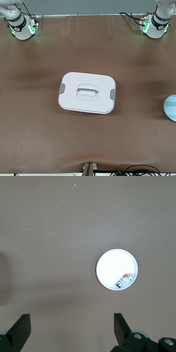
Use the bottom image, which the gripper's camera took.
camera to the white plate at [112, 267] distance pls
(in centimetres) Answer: around 64.8 cm
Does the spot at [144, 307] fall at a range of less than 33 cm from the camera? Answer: no
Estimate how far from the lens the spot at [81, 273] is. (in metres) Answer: around 0.648 m
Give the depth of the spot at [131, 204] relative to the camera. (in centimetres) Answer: around 64.1 cm
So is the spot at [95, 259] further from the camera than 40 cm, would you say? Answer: yes
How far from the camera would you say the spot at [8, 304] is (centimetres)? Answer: around 64.2 cm
